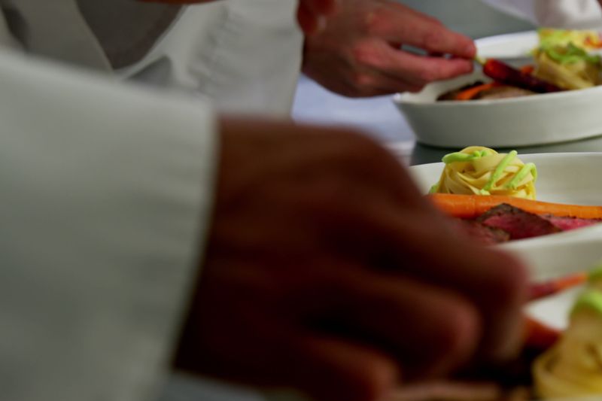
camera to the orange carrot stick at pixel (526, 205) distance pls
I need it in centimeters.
107.2 centimetres
